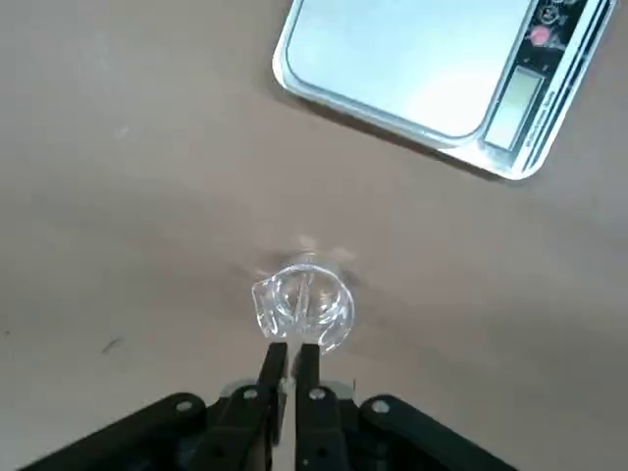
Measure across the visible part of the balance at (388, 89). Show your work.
Physical span ≈ 20.0 cm
Edge pixels: (287, 89), (575, 89)
Span in the image = 575 − 287 = 288 px
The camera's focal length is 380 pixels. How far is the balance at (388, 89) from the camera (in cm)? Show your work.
Depth = focal length × physical span / span in the image = 380 × 20.0 / 288 = 26.4 cm
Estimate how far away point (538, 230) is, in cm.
29.3
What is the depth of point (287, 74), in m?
0.253
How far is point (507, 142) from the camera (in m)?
0.268
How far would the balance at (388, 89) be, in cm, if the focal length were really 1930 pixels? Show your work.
Depth = focal length × physical span / span in the image = 1930 × 20.0 / 288 = 134.0 cm
